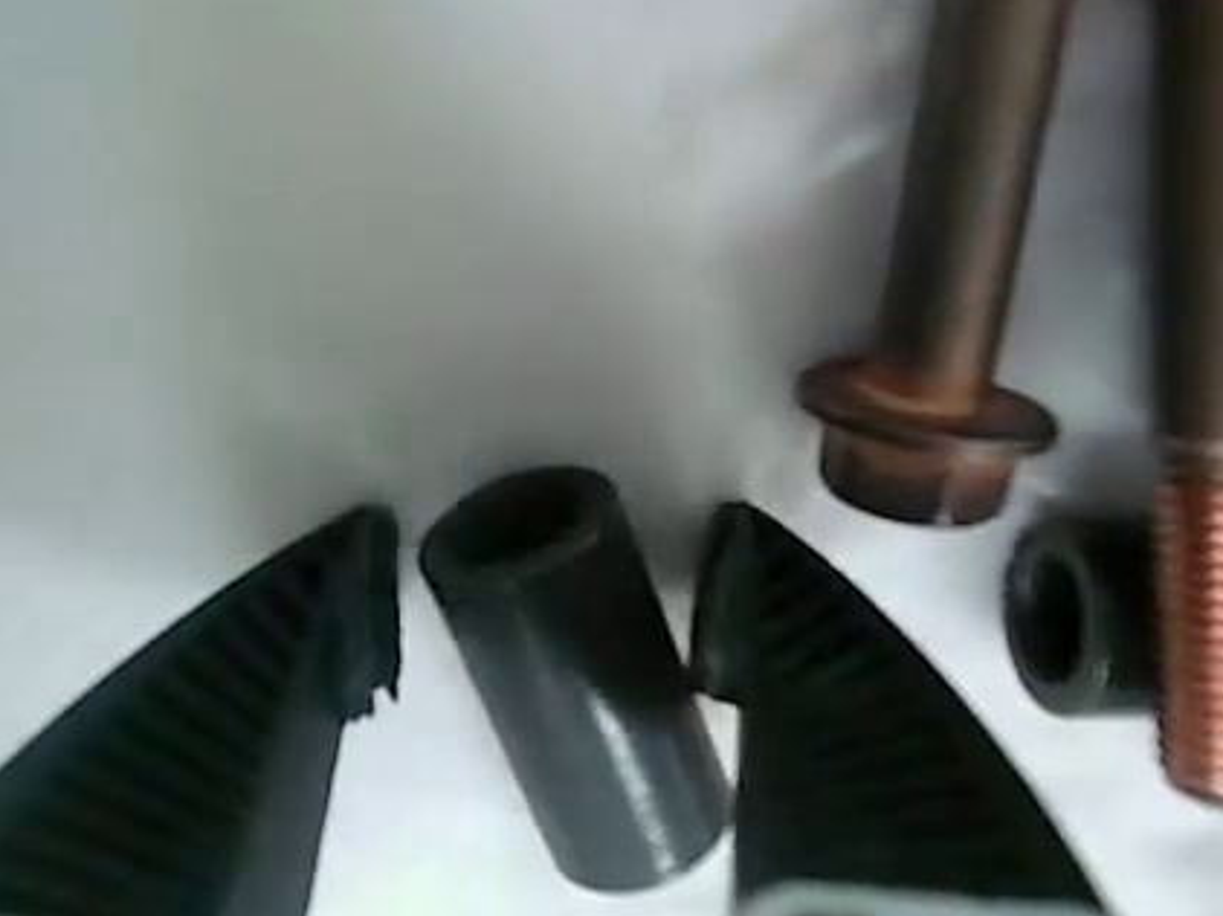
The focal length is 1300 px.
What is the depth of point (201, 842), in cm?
8.8
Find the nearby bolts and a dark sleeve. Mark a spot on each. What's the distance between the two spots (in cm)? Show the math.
Nearby bolts: at (963, 100), depth ≈ 10.7 cm
Dark sleeve: at (581, 682), depth ≈ 12.2 cm
Gap in the image plane ≈ 5.9 cm
Depth gap = 12.2 − 10.7 = 1.5 cm
Total distance = √(gap in the image plane² + depth gap²) = √(5.9² + 1.5²) = 6.1 cm
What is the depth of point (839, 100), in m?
0.118
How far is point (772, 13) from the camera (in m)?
0.115
